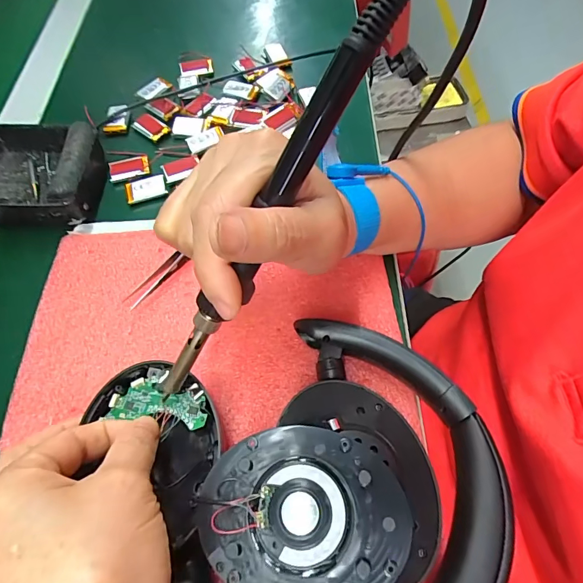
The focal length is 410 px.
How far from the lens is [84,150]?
29.9 centimetres

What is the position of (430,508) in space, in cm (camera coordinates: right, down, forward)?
(6.2, 9.7, 18.3)

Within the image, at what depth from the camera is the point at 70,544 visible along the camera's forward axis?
0.125 m

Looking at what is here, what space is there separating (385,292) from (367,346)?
0.173ft

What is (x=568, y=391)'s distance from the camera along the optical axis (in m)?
0.200

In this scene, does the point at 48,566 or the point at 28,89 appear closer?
the point at 48,566

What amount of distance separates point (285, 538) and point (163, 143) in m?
0.307

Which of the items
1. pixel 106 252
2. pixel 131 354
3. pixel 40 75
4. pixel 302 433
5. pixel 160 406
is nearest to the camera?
pixel 302 433

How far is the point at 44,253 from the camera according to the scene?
30.6 cm

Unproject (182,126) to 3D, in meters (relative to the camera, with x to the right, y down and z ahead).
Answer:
(-0.093, -0.141, 0.346)

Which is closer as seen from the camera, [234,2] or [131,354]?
[131,354]

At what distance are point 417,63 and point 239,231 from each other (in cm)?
50.2

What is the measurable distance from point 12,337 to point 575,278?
0.334 metres

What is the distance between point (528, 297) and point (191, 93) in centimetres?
32.1

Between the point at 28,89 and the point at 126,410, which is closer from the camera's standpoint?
the point at 126,410

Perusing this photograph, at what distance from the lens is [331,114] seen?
14.7cm

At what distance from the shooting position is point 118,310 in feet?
0.863

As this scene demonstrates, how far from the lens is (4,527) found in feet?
0.428

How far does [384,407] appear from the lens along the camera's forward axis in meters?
0.206

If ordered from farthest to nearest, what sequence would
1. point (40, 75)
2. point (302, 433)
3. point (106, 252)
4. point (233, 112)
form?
point (40, 75) → point (233, 112) → point (106, 252) → point (302, 433)

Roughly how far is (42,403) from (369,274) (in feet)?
0.701

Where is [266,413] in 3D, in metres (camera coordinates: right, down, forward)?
(-0.014, 0.069, 0.230)

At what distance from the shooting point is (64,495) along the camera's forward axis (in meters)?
0.140
